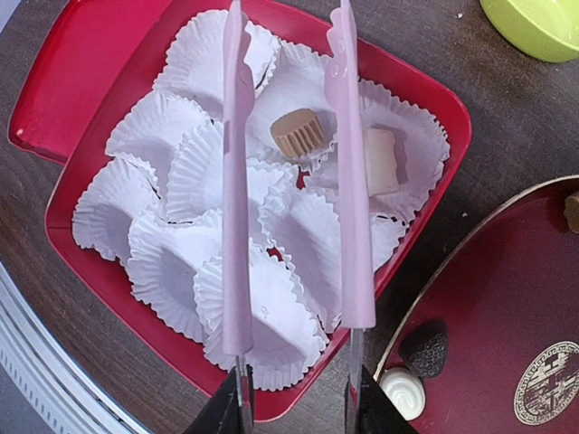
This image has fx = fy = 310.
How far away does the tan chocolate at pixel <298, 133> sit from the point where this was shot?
15.9 centimeters
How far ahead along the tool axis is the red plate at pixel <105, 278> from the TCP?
6.6 centimeters
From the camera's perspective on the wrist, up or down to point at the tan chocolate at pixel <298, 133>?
up
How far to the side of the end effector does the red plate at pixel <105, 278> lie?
11.5 centimeters left
